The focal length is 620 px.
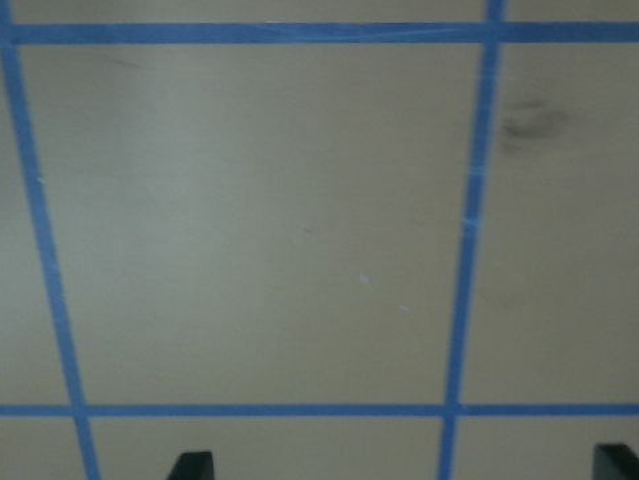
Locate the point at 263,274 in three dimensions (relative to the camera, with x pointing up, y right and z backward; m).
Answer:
(-0.020, -0.033, -0.368)

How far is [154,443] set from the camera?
42.8 cm

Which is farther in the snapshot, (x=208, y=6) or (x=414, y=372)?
(x=414, y=372)

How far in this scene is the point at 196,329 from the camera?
387 millimetres

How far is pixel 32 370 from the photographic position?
0.406 m

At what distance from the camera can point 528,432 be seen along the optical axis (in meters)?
0.411

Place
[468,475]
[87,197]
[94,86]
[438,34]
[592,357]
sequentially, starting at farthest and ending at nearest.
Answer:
[468,475] > [592,357] > [87,197] > [94,86] > [438,34]

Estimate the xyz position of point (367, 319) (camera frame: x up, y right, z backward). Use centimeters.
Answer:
(-4.9, 3.0, -37.8)

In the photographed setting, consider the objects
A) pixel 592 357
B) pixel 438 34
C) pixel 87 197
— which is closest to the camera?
pixel 438 34

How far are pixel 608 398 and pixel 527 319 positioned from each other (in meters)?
0.086

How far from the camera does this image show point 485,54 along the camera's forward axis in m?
0.307

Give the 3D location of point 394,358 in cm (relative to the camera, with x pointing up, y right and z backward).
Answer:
(-7.5, 4.7, -39.0)

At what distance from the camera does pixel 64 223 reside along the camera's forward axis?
14.18 inches

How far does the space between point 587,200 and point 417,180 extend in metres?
0.096

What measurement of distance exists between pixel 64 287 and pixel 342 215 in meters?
0.172

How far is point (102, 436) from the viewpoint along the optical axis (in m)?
0.427

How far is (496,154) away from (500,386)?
0.515 feet

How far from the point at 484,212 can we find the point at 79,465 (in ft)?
1.064

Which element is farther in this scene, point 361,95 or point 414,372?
point 414,372

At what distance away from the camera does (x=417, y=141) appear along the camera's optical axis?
0.329 m

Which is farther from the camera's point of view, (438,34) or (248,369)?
(248,369)

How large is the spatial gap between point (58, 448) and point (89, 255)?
154mm

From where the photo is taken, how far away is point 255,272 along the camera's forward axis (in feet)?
1.207
